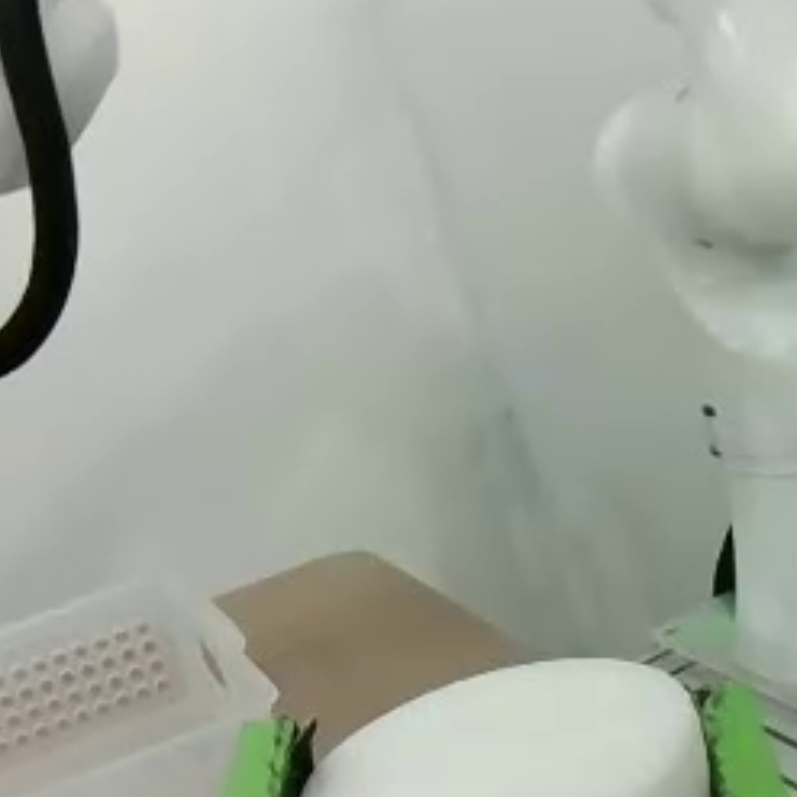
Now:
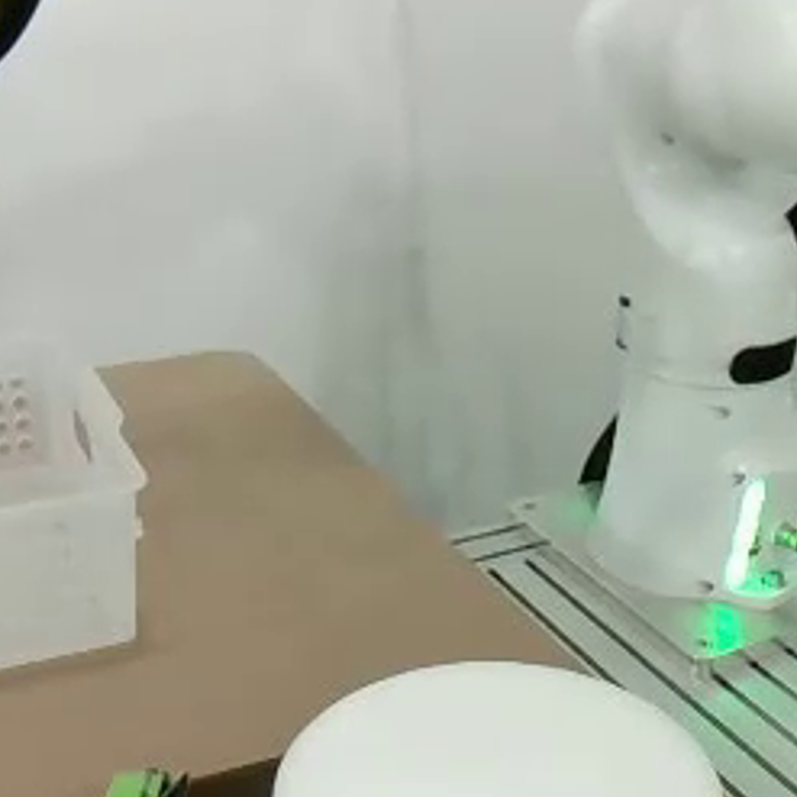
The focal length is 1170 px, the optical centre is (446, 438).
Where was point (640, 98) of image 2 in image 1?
[668, 211]
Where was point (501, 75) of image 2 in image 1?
[543, 224]
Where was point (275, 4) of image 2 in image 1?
[310, 211]
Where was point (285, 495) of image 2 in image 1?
[423, 677]
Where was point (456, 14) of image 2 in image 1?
[484, 176]
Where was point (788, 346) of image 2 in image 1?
out of view
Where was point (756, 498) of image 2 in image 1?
out of view
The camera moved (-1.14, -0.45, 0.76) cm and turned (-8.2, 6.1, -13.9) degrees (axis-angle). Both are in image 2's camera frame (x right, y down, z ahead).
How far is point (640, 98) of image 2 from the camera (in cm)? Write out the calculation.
Match in image 1: (668, 211)
Lens distortion: too large to triangulate
Depth by eye ~ 68.0 cm
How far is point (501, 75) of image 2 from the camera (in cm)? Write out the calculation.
Match in image 1: (543, 224)
Lens distortion: too large to triangulate
Depth by eye ~ 143.1 cm
